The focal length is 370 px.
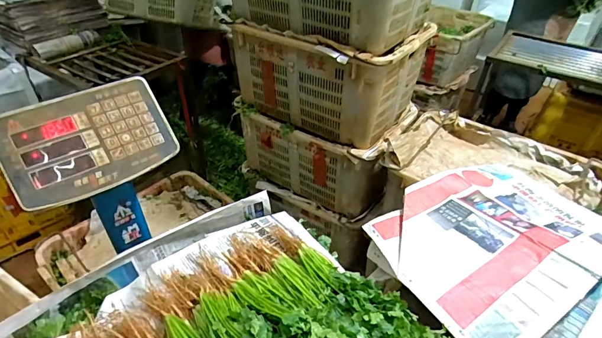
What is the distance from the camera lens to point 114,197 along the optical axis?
652 millimetres

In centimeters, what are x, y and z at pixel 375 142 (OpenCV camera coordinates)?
(27.2, -9.8, 134.4)

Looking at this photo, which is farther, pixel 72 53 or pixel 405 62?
pixel 72 53

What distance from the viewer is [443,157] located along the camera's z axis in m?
1.316

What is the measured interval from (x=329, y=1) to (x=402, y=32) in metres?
0.250

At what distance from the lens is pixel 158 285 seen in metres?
0.579

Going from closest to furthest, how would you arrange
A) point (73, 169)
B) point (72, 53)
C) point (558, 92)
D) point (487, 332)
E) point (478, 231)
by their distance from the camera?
1. point (73, 169)
2. point (487, 332)
3. point (478, 231)
4. point (72, 53)
5. point (558, 92)

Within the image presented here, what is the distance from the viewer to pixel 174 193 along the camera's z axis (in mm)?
1703

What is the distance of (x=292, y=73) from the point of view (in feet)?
4.245

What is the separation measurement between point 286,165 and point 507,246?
0.981 m

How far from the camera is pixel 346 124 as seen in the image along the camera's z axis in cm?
127.6

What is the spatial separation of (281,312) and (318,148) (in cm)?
92.6

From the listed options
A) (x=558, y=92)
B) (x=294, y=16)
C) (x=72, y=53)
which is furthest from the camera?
(x=558, y=92)

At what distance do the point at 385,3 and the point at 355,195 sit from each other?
2.381 feet

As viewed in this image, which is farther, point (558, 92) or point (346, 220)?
point (558, 92)

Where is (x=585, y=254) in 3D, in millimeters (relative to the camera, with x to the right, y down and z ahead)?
(560, 169, 727)

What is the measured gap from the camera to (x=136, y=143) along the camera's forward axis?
1.940 feet

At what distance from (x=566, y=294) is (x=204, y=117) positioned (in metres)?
2.433

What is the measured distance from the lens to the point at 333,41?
43.62 inches

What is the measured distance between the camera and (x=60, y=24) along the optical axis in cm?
172.8

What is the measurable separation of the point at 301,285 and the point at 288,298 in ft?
0.106

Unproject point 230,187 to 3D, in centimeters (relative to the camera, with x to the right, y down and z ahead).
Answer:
(-40.2, 10.6, 210.1)

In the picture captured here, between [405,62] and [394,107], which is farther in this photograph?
[394,107]
